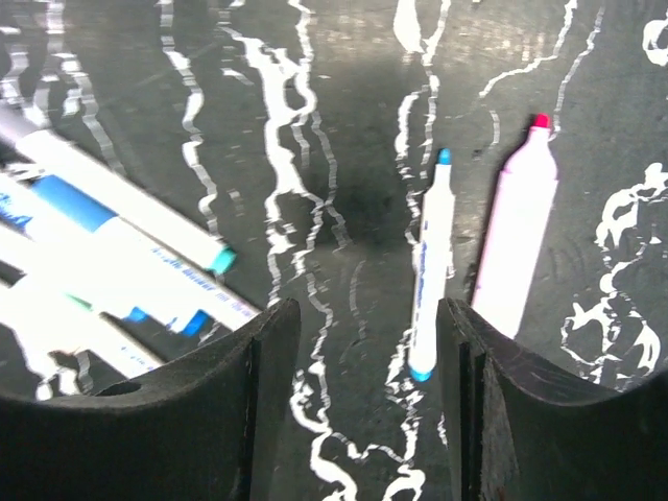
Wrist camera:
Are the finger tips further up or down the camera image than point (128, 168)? down
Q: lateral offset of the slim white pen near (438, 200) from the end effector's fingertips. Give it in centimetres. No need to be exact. right: 3 centimetres
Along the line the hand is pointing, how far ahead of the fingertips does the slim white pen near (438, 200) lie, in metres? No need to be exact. approx. 0.06 metres
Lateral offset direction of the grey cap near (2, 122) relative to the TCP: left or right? left
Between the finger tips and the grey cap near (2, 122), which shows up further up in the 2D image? the grey cap near (2, 122)
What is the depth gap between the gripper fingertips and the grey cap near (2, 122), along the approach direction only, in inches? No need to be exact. approx. 3 inches
